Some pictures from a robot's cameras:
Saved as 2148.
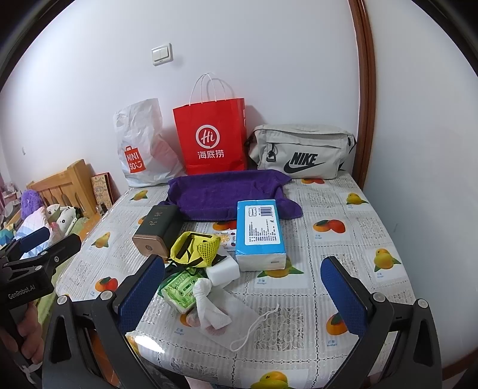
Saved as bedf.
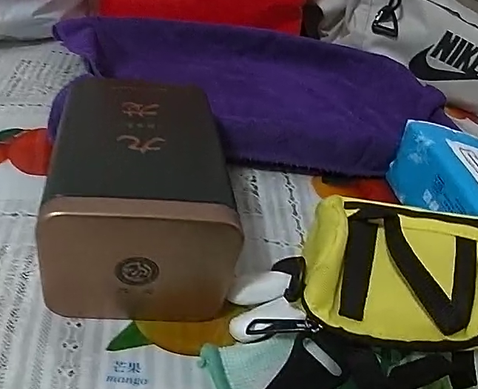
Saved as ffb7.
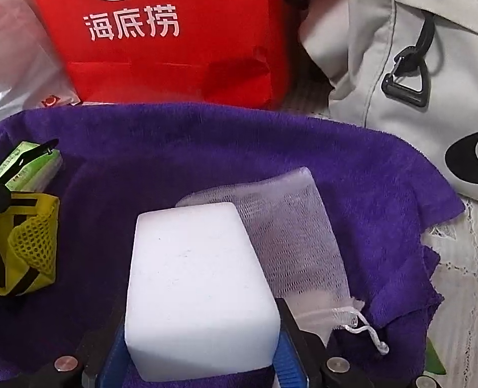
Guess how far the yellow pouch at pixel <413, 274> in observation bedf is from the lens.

The distance between the lens and the yellow pouch at pixel <413, 274> in observation bedf is 182 millimetres.

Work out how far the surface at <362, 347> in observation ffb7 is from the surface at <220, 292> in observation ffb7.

The vector from the surface at <362, 347> in observation ffb7 to the surface at <220, 292> in observation ffb7 has a length of 81 millimetres.

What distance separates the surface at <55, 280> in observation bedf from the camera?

The image puts the surface at <55, 280> in observation bedf at a depth of 174 millimetres.

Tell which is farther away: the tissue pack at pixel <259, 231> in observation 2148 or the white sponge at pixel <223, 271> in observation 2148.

Between the tissue pack at pixel <259, 231> in observation 2148 and the white sponge at pixel <223, 271> in observation 2148, the greater distance from the camera belongs to the tissue pack.

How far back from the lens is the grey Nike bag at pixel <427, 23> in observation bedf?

The distance between the camera and the grey Nike bag at pixel <427, 23> in observation bedf comes out to 500 millimetres.

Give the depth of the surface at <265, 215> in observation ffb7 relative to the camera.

Looking through the camera, the surface at <265, 215> in observation ffb7 is about 174 millimetres away.

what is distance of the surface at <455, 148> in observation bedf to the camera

The surface at <455, 148> in observation bedf lies at roughly 298 millimetres from the camera.

